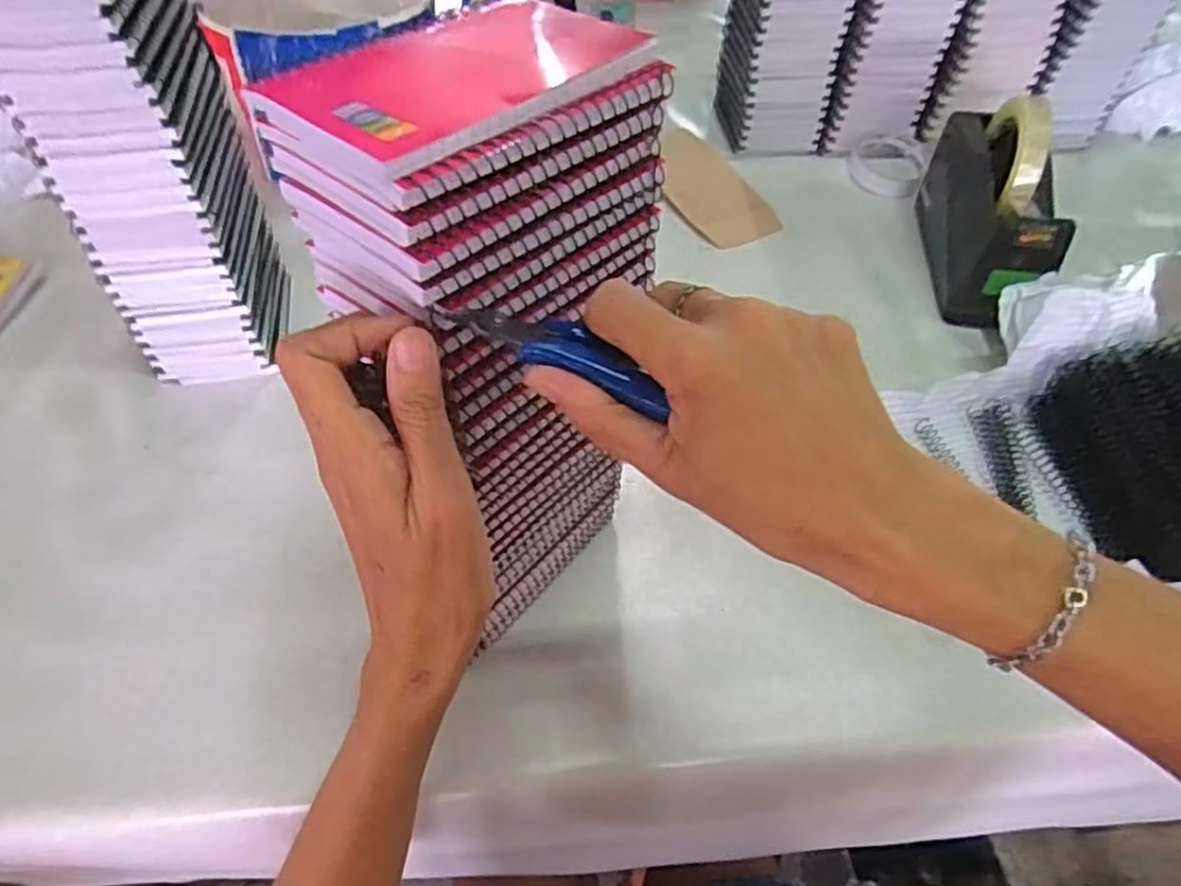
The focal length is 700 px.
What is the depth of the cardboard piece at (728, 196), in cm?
72.9
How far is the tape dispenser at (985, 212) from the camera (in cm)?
60.2
